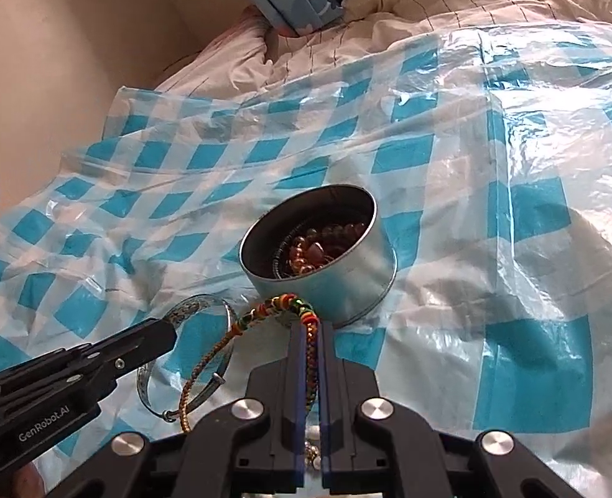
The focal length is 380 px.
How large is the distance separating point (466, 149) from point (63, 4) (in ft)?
3.74

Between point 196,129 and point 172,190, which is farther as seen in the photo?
point 196,129

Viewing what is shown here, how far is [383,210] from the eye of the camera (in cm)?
29.6

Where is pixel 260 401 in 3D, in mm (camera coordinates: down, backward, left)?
(35, -82, 10)

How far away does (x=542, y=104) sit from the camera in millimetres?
283

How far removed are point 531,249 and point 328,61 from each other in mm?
632

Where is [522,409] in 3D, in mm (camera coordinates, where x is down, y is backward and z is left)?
(71, -138, -94)

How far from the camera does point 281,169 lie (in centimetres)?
45.7

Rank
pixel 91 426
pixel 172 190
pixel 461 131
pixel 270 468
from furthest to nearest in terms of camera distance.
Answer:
pixel 172 190, pixel 461 131, pixel 91 426, pixel 270 468

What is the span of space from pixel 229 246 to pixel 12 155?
2.498 ft

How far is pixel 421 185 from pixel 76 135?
0.92m

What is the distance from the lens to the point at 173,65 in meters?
1.00

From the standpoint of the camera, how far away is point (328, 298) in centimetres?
22.6

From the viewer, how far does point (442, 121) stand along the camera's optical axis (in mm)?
344

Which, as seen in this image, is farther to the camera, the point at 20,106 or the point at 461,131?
the point at 20,106

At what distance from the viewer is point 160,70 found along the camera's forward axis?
3.444ft

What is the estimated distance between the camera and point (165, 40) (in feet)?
3.48

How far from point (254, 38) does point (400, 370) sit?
0.89 m

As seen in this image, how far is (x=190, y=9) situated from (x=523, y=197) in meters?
1.31

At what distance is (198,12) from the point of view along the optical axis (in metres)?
1.09

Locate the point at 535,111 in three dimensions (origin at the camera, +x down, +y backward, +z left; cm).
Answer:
(-12.1, -27.9, -20.3)

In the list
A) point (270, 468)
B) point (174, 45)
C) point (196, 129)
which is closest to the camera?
point (270, 468)

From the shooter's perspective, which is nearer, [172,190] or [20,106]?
[172,190]
